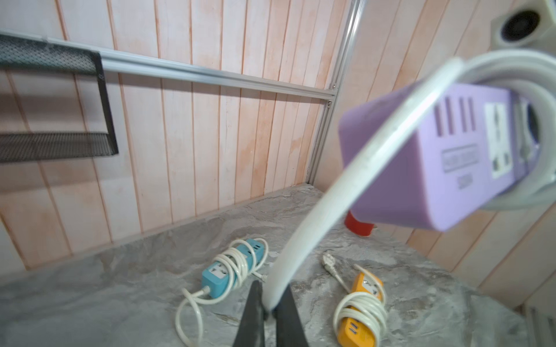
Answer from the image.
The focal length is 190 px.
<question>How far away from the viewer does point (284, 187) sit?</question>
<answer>0.856 metres.</answer>
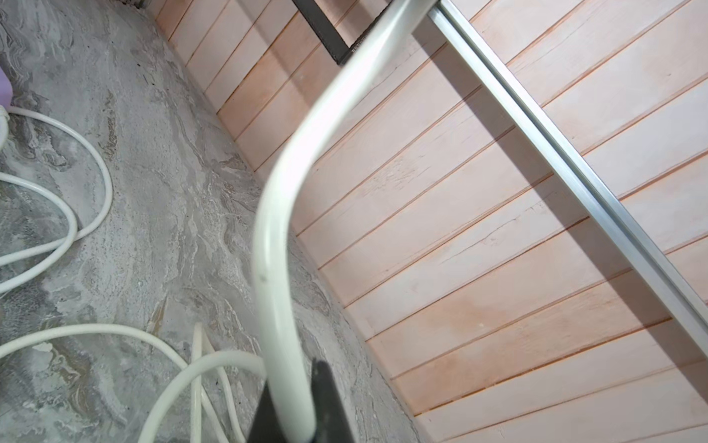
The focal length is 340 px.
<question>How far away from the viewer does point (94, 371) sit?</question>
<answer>0.265 metres.</answer>
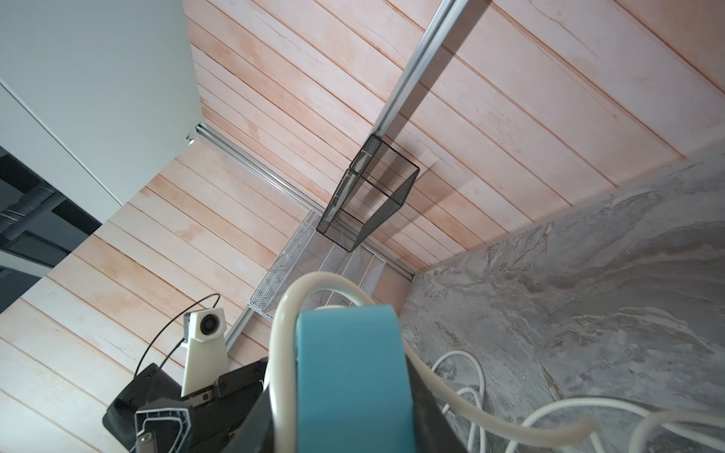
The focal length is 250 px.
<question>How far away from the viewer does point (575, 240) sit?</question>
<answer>0.422 metres.</answer>
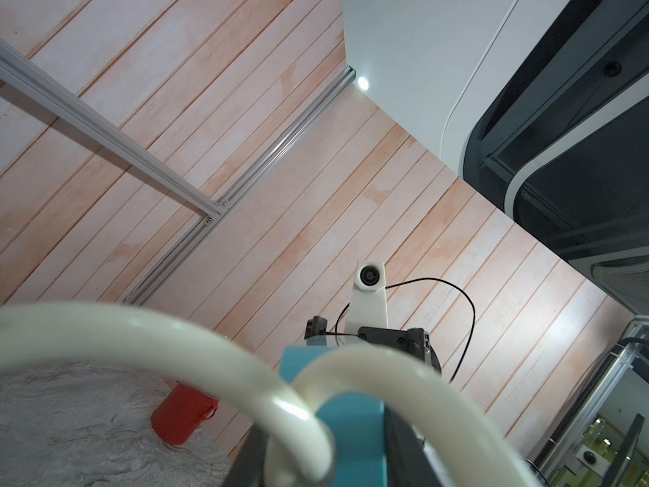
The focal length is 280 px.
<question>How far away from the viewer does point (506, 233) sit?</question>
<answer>0.784 metres.</answer>
